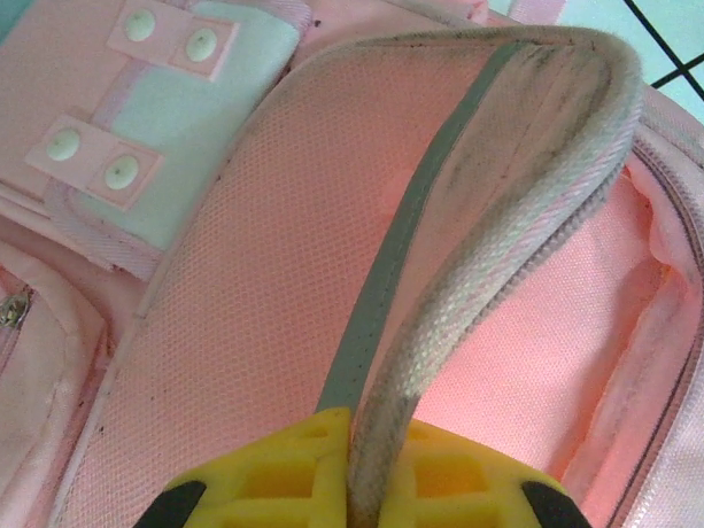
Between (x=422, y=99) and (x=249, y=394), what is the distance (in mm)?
105

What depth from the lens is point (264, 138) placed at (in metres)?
0.151

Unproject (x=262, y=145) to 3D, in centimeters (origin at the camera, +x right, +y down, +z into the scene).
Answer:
(-3.0, -3.9, 15.0)

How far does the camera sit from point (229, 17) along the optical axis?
0.566 feet

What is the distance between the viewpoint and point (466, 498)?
6.0 centimetres

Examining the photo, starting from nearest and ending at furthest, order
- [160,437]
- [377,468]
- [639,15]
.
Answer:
[377,468]
[160,437]
[639,15]

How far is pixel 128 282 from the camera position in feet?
0.580

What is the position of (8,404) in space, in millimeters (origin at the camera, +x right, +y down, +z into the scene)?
(-130, 53, 169)

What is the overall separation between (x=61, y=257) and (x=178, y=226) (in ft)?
0.216

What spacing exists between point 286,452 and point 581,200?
61 mm

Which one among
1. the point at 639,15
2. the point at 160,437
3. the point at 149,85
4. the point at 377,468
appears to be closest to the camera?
the point at 377,468

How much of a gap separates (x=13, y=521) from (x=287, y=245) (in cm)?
13.8

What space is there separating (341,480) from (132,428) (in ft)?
0.351

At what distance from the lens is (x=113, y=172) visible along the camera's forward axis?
0.543 feet

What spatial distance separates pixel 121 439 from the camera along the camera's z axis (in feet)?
0.473

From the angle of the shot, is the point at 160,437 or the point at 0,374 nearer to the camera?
the point at 160,437

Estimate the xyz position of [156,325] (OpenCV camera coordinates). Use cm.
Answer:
(-6.3, 2.0, 14.6)

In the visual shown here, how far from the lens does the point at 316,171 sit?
0.146m

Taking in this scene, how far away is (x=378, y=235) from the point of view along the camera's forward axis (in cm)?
13.9

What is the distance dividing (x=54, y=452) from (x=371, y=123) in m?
0.159

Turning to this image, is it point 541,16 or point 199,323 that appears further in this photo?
point 541,16

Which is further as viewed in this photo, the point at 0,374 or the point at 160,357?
the point at 0,374

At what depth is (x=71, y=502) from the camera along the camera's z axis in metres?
0.149
